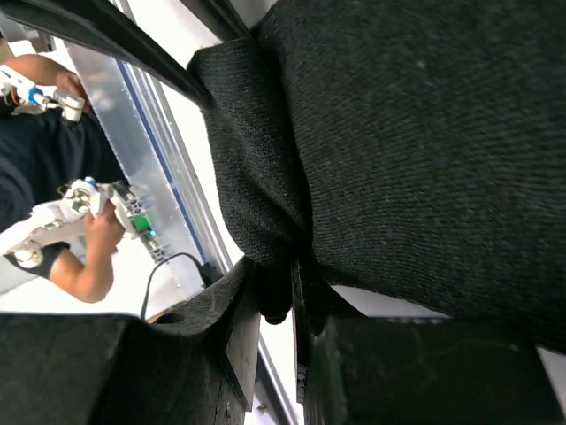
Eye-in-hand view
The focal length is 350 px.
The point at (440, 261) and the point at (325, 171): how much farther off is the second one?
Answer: Approximately 2.1 cm.
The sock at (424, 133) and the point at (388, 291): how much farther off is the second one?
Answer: Approximately 2.8 cm.
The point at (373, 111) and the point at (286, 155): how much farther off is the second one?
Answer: Approximately 2.8 cm.
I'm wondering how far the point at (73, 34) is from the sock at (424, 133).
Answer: It comes to 8.8 cm.
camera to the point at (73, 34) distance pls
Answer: It's about 8.7 cm away.
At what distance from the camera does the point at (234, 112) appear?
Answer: It's roughly 10.4 cm from the lens.
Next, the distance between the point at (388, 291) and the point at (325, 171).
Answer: approx 3.8 cm
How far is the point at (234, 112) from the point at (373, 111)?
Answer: Best guess: 4.4 cm.
